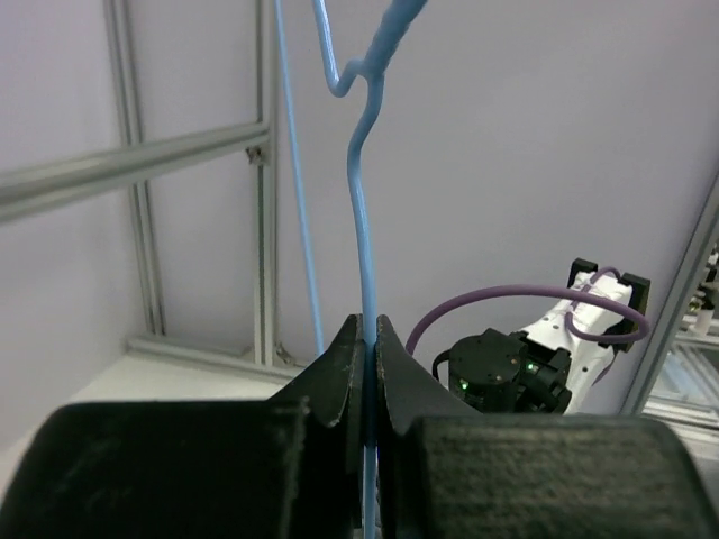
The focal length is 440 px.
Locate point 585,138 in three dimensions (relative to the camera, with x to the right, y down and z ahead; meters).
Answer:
(0.340, -0.203, 0.672)

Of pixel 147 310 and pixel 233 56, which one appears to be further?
pixel 147 310

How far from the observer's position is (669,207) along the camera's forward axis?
2.245 feet

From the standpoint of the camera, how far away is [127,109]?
791 mm

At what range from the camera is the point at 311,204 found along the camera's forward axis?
0.804 meters

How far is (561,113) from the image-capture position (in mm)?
666

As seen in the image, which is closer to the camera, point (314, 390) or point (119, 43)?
point (314, 390)

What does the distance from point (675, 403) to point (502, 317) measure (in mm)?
480

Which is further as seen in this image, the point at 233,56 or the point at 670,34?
the point at 233,56

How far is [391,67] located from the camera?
68.9 cm

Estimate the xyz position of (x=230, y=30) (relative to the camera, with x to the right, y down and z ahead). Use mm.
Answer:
(-221, -394, 716)

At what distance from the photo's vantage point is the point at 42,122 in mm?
658

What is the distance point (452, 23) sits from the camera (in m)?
0.649

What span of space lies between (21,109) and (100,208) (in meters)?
0.220

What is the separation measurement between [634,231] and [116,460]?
82.1 centimetres

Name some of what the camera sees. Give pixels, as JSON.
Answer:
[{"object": "hanger", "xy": [360, 203]}]

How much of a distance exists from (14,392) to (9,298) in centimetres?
15.9

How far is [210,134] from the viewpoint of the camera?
562 mm
